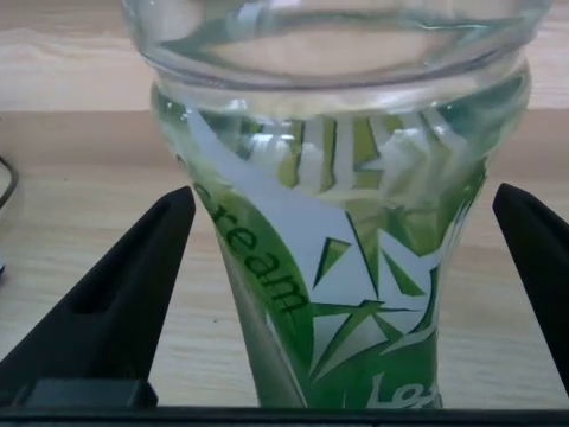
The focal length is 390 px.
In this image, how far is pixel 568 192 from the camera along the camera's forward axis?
266 millimetres

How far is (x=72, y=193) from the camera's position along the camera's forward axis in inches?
14.42

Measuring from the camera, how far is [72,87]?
1.706 feet

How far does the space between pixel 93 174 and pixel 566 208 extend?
0.406 m

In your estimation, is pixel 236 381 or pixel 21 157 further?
pixel 21 157

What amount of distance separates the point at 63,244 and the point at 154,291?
0.249 meters

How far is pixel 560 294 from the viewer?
0.084m

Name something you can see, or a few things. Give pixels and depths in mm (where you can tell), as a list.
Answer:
- clear bottle (338, 295)
- black cable (13, 179)
- pale wooden counter (59, 154): 436 mm

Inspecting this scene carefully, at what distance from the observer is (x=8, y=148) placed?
0.467 metres

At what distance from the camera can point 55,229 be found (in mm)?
323

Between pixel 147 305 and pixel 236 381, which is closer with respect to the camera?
pixel 147 305

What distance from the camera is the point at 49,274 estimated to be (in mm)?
279

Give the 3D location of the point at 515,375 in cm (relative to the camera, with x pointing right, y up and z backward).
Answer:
(10.8, -7.6, -17.2)

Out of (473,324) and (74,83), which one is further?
(74,83)

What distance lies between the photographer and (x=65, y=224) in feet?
1.072

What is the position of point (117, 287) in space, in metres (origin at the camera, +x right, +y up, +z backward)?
(-0.036, -0.016, -0.087)

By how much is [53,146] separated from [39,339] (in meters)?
0.448
